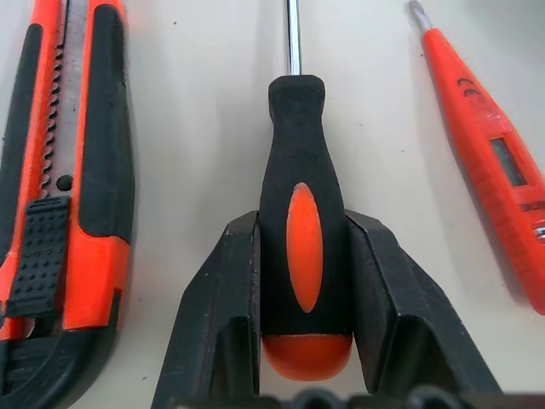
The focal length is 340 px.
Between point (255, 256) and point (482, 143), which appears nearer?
point (255, 256)

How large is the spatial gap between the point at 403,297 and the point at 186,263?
0.061 m

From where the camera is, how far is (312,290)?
0.247 ft

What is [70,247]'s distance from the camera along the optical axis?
9.0cm

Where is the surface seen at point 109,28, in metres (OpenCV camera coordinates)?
(-0.058, -0.063, 0.119)

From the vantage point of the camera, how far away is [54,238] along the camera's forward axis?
90mm

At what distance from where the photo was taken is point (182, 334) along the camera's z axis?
58 millimetres

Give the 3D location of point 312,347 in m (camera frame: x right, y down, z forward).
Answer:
(0.009, 0.031, 0.074)

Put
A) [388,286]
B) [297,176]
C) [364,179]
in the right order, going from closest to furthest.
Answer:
[388,286] < [297,176] < [364,179]

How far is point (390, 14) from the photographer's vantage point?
0.422ft

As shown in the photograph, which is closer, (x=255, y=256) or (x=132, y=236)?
(x=255, y=256)

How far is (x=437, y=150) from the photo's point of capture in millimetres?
109

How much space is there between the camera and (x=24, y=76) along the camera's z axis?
0.367ft

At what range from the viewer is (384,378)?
0.212 ft

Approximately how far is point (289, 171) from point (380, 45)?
7.2cm

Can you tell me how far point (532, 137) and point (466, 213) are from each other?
3.6 cm

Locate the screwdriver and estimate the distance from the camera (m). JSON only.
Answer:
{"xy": [304, 247], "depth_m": 0.077}

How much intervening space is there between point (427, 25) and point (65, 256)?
5.72 inches
